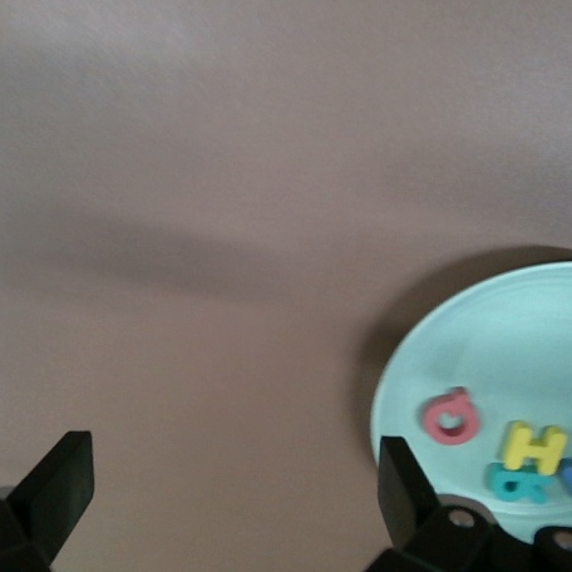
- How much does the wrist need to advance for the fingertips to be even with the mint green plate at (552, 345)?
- Approx. 11.9 centimeters.
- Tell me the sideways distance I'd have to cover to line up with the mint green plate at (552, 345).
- Something like 17.7 centimeters right.
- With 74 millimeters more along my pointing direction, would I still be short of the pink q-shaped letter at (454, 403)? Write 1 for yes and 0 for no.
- 1
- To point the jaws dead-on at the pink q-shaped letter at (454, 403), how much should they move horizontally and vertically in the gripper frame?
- It's 12.3 centimeters right and 2.5 centimeters down.
